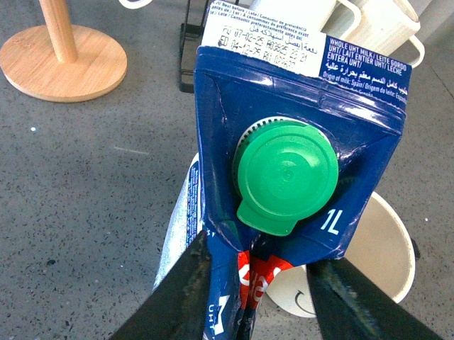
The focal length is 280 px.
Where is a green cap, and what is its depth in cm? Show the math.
Position in the image: (286, 176)
Edges: (283, 121), (290, 232)
Apparent span = sqrt((290 - 283)^2 + (232 - 121)^2) = 111 px
Actual span ≈ 3.2 cm
Depth = focal length * actual span / apparent span = 280 * 3.2 / 111 = 8.1 cm
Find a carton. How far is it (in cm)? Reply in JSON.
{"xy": [284, 112], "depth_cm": 8.2}
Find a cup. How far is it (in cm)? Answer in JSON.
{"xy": [380, 248], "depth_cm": 21.6}
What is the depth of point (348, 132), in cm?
8.3
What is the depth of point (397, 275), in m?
0.20
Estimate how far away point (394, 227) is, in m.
0.21
